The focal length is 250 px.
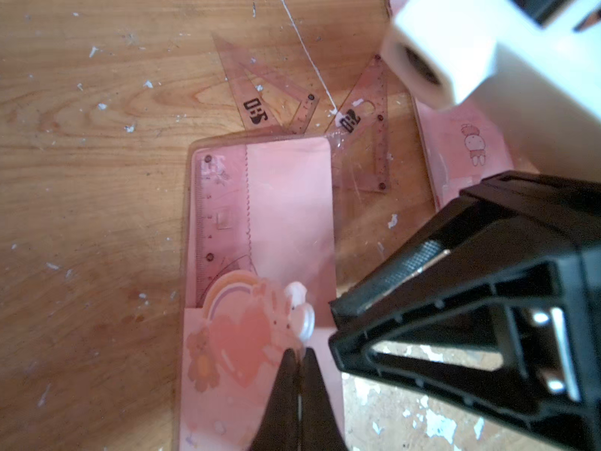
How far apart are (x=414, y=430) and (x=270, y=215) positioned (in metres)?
0.150

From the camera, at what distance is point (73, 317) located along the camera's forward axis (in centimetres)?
11.9

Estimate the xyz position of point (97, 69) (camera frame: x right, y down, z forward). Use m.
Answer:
(-0.113, -0.082, 0.137)

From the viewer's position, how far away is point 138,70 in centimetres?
14.3

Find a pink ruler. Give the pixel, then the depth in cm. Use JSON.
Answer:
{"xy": [213, 218], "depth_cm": 14.2}

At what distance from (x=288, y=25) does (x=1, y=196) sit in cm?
18.8

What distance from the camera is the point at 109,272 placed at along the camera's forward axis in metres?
0.125

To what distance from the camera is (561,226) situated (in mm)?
72

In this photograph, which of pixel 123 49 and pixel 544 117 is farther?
pixel 123 49

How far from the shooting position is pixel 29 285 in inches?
4.55

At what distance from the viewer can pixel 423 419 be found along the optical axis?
160 mm

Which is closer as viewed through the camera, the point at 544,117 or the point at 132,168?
the point at 544,117

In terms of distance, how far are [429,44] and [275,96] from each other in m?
0.109

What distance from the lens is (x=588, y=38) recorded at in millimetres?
62

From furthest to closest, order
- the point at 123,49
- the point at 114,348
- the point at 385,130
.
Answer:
the point at 385,130 > the point at 123,49 > the point at 114,348

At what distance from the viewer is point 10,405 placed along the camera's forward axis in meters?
0.108

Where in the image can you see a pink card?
[467,152]

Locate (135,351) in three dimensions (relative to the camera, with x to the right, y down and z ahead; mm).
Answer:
(-81, 58, 123)

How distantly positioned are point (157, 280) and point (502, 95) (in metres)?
0.160
